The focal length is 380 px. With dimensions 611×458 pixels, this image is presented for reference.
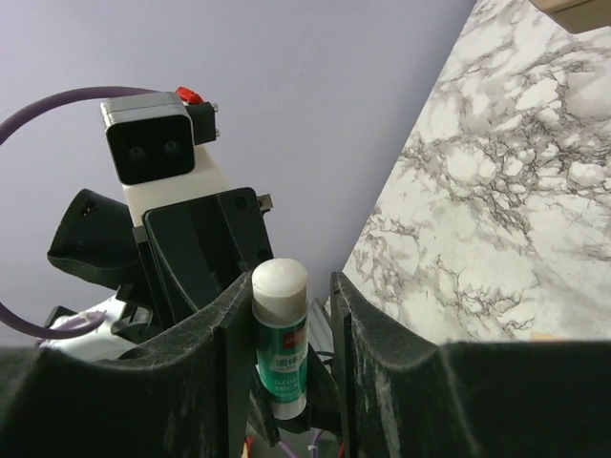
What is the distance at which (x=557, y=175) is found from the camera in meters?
0.393

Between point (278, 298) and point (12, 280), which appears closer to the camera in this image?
point (278, 298)

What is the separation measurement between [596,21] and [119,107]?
0.277 metres

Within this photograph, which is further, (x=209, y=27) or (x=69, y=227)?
(x=209, y=27)

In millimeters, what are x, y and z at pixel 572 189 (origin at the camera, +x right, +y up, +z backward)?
(265, 43, -371)

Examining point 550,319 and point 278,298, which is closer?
point 278,298

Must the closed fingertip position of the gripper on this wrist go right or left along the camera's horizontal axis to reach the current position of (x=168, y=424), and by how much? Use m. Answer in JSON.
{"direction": "left", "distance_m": 0.016}

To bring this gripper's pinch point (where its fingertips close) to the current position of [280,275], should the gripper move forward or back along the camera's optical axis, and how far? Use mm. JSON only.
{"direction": "back", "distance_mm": 33}

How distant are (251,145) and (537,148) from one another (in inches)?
18.55

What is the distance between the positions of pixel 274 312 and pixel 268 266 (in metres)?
0.014

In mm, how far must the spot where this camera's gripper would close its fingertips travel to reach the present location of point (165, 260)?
70

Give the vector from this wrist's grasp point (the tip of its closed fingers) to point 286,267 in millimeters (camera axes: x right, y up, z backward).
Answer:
(-1, 8, 31)

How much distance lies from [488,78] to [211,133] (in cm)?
50.5

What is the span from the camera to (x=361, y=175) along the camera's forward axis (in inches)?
30.36

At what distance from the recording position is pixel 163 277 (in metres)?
0.189

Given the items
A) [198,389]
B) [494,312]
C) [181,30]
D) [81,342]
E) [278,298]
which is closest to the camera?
[198,389]

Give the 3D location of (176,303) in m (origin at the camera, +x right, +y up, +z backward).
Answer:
(-0.068, -0.037, -0.191)

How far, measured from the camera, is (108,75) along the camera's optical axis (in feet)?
2.047

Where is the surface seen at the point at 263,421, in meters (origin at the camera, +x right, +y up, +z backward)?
(-0.017, -0.072, -0.141)

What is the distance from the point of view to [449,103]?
2.080 feet

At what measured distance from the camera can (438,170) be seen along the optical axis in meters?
0.593

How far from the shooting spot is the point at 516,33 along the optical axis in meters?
0.539

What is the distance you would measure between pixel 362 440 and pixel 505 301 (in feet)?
1.259

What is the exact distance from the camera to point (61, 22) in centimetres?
58.8

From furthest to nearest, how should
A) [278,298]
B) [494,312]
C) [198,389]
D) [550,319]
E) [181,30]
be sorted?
1. [181,30]
2. [494,312]
3. [550,319]
4. [278,298]
5. [198,389]

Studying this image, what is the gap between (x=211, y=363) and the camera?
0.253 feet

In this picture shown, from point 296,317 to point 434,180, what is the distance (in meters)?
0.523
